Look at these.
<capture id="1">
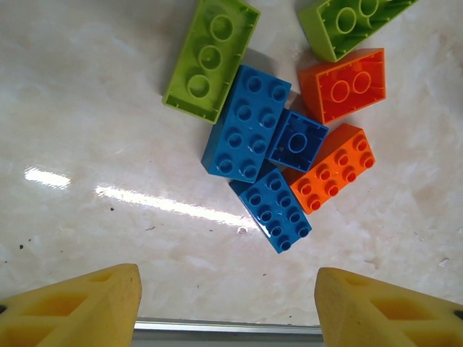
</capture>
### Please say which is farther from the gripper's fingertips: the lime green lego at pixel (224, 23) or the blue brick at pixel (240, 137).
lime green lego

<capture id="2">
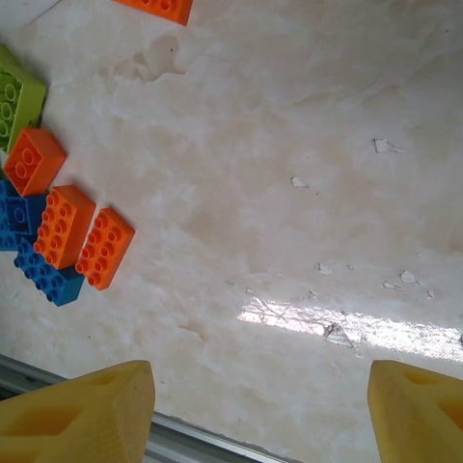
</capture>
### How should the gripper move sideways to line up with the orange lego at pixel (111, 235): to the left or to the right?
left

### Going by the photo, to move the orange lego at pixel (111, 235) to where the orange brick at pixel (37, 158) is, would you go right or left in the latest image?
left

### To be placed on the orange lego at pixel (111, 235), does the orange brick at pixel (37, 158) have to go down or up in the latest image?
down

